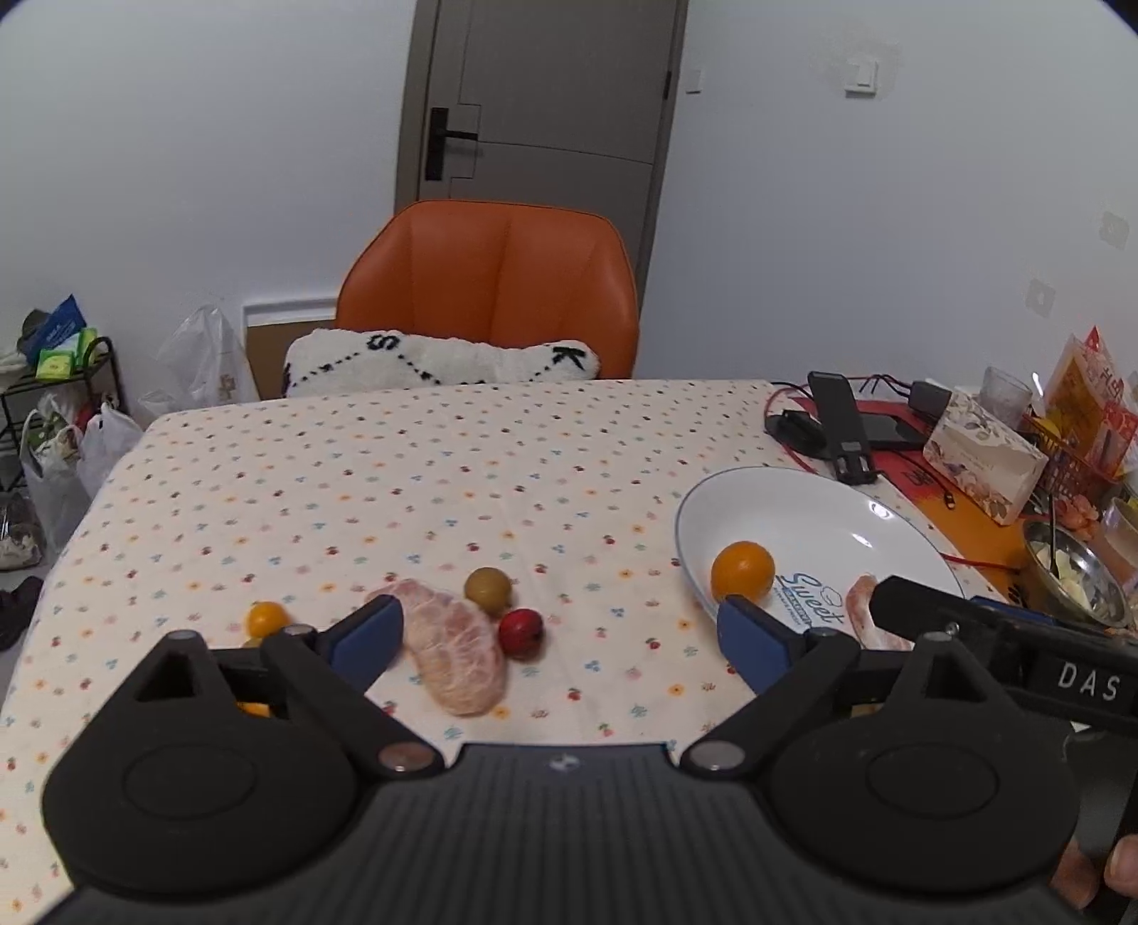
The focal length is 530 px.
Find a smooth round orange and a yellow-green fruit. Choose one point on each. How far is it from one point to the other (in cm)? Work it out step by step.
Smooth round orange: pixel (745, 566), depth ≈ 27.1 cm
Yellow-green fruit: pixel (488, 585), depth ≈ 26.9 cm
Difference across the image ≈ 13.7 cm
Depth difference = 27.1 − 26.9 = 0.2 cm
Distance = √(difference across the image² + depth difference²) = √(13.7² + 0.2²) = 13.7 cm
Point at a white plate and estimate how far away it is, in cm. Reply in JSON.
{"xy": [827, 534], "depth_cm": 35.2}
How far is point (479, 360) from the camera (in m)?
0.74
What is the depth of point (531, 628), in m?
0.25
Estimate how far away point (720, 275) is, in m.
1.42
